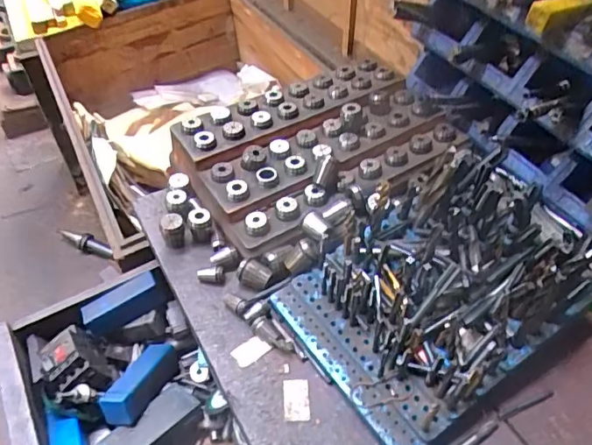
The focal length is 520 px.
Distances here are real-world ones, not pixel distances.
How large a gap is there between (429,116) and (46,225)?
140.5cm

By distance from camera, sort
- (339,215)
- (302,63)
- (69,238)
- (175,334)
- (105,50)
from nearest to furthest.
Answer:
(339,215), (175,334), (302,63), (105,50), (69,238)

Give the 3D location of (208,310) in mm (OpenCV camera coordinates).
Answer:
(-103, 104, 613)

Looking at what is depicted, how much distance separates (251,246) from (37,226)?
4.371ft

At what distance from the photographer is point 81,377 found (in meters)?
0.62

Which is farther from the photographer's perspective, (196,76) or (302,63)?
(196,76)

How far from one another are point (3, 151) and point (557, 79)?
1888 mm

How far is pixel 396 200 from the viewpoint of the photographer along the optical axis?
689 mm

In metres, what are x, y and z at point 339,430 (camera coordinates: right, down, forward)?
(0.044, 0.210, 0.524)

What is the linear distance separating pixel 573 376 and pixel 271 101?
0.52 meters

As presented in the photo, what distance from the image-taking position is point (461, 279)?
0.55m

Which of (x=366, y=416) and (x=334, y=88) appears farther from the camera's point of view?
(x=334, y=88)

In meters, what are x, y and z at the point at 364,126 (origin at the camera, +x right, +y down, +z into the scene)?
(0.098, -0.136, 0.737)

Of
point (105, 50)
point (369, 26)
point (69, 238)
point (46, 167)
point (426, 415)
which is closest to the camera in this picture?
point (426, 415)

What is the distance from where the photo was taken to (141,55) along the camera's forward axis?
58.65 inches

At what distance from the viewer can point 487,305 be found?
532mm

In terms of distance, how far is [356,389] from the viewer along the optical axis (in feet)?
1.75

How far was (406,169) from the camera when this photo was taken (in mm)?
714

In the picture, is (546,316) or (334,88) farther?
(334,88)

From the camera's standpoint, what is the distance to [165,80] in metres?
1.56

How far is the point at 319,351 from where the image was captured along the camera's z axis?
567mm

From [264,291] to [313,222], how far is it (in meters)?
0.10

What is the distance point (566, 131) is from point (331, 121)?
0.31 m
